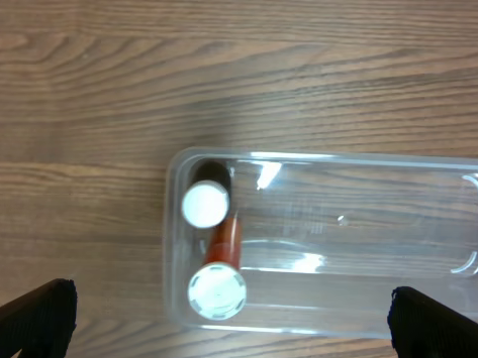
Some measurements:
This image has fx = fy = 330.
I'm aiming for the container located at (366, 225): left or right from here?
Right
How far ahead along the tool axis is the container located at (366, 225) from the TCP?
Approx. 208 mm
